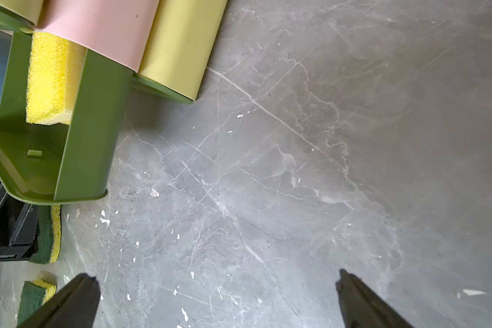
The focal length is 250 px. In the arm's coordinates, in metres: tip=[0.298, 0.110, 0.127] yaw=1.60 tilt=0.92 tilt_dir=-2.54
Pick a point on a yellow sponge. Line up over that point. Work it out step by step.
Yellow sponge: at (50, 79)
Going straight down, the gripper lands at: (306, 253)
Offset right in the picture ≈ -0.171 m
Offset up in the picture ≈ 0.131 m
Picture right, in the arm's axes = (cos(yaw), sin(yaw)) = (cos(1.60), sin(1.60)) = (-0.029, 1.000)
Picture up, in the arm's axes = (-sin(yaw), cos(yaw)) = (-1.000, -0.029)
Move = offset right × picture right + offset up × picture up = -0.171 × (-0.029, 1.000) + 0.131 × (-1.000, -0.029) = (-0.126, -0.175) m
Target = tip + move = (0.298, 0.110) + (-0.126, -0.175) = (0.172, -0.065) m
Distance to move = √((-0.126)² + (-0.175)²) = 0.216 m
Lined up before moving (within 0.02 m)? 0.216 ≥ 0.02, so no
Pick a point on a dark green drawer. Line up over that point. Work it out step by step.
Dark green drawer: at (82, 134)
Going straight down, the gripper lands at: (306, 253)
Offset right in the picture ≈ -0.126 m
Offset up in the picture ≈ 0.080 m
Picture right, in the arm's axes = (cos(yaw), sin(yaw)) = (cos(1.60), sin(1.60)) = (-0.029, 1.000)
Picture up, in the arm's axes = (-sin(yaw), cos(yaw)) = (-1.000, -0.029)
Move = offset right × picture right + offset up × picture up = -0.126 × (-0.029, 1.000) + 0.080 × (-1.000, -0.029) = (-0.076, -0.128) m
Target = tip + move = (0.298, 0.110) + (-0.076, -0.128) = (0.222, -0.018) m
Distance to move = √((-0.076)² + (-0.128)²) = 0.149 m
Lined up before moving (within 0.02 m)? 0.149 ≥ 0.02, so no
